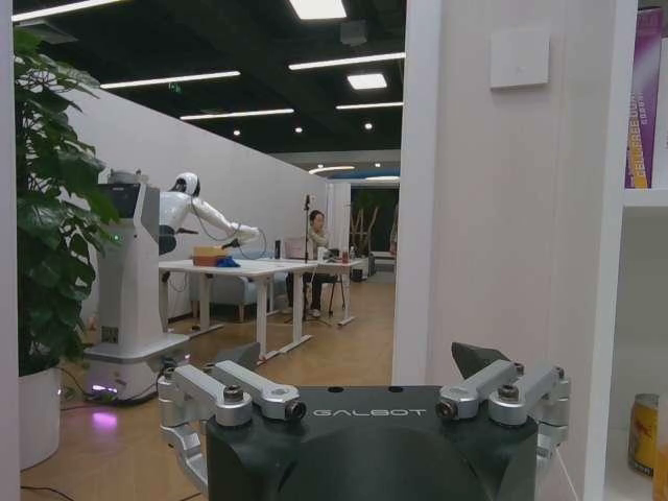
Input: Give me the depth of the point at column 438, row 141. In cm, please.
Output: About 72 centimeters.
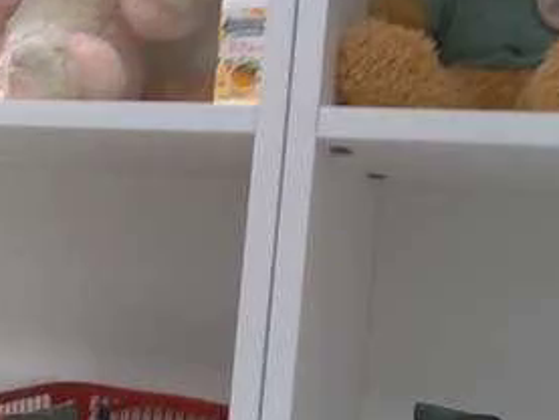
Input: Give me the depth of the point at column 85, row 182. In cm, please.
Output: About 78 centimeters.
